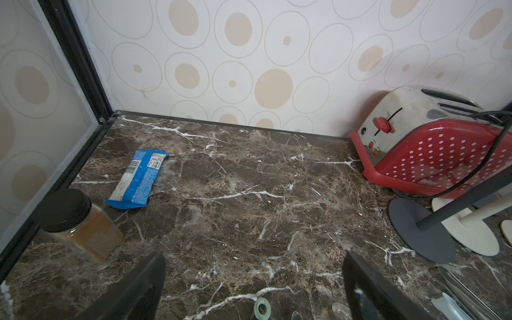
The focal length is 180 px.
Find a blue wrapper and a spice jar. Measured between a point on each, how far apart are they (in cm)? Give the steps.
Blue wrapper: pixel (130, 195), depth ≈ 30.6 cm
Spice jar: pixel (75, 221), depth ≈ 19.0 cm
Gap across the image ≈ 2.1 cm
Depth gap = 30.6 - 19.0 = 11.6 cm
Straight-line distance = sqrt(gap across the image^2 + depth gap^2) = sqrt(2.1^2 + 11.6^2) = 11.8 cm
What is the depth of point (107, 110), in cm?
45.7
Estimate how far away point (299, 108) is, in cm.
53.2
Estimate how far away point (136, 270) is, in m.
0.077
